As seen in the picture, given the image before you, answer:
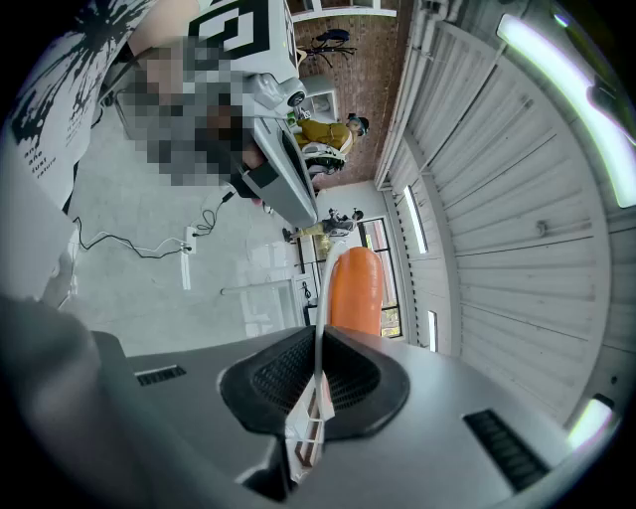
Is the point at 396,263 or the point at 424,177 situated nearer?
the point at 424,177

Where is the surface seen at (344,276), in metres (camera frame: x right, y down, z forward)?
(0.021, 0.020, 0.125)

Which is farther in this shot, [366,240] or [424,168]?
[366,240]

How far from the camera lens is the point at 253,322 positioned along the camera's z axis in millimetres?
1643

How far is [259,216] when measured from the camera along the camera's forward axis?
2.287 m

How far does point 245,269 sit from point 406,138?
129.27 inches

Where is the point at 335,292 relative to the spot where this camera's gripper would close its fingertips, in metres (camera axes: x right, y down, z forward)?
(0.020, -0.020, 0.015)

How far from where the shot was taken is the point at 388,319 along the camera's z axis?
3.887 meters

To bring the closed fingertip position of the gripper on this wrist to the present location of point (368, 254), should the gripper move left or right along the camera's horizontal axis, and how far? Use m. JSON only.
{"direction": "right", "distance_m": 0.052}

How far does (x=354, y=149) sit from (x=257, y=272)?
2993 mm

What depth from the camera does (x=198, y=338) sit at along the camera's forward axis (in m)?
0.897

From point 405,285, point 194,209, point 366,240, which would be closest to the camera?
point 194,209

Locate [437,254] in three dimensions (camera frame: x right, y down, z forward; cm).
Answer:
(208.1, 2.9, 224.6)

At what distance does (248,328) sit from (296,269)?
2.158 metres

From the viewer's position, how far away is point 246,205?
6.395 ft

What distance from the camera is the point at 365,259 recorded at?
5.20 inches

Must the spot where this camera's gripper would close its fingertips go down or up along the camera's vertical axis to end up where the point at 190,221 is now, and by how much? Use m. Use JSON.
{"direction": "up", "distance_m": 0.324}

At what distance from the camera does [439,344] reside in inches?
89.37

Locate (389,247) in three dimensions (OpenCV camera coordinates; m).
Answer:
(1.958, -0.178, 4.015)

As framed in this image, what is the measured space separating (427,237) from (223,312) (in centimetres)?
333.5

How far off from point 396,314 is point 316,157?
4.331 m

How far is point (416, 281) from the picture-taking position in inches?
128.23

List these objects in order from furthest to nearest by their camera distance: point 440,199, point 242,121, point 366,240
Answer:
point 366,240 > point 440,199 > point 242,121

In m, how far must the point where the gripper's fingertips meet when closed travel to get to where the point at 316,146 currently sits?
1.402

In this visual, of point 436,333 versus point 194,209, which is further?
point 436,333

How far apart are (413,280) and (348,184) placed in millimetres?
3216

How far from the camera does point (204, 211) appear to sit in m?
1.174
